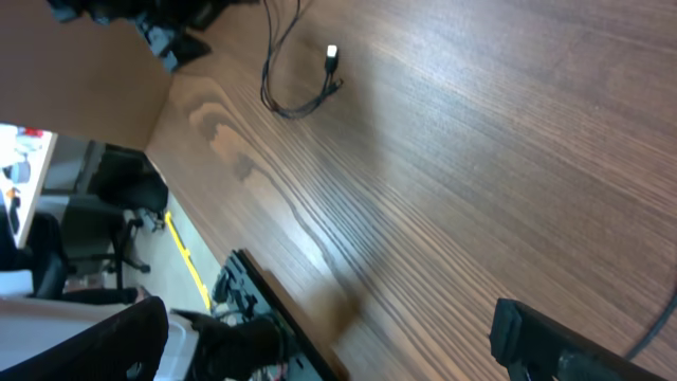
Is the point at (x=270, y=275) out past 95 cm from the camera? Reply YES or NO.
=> NO
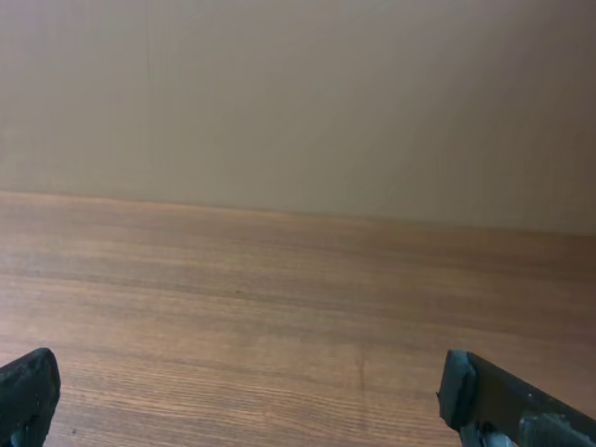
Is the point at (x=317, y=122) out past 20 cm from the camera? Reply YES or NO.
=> YES
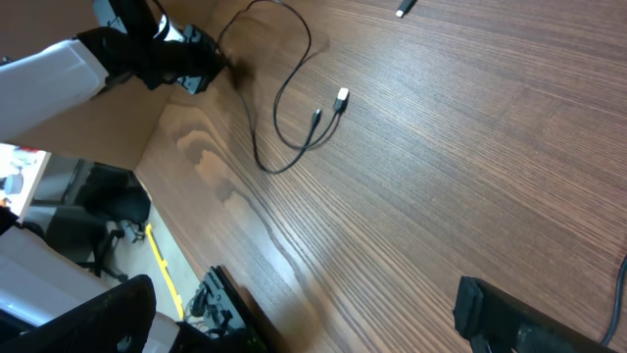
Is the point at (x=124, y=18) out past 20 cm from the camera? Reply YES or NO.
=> YES
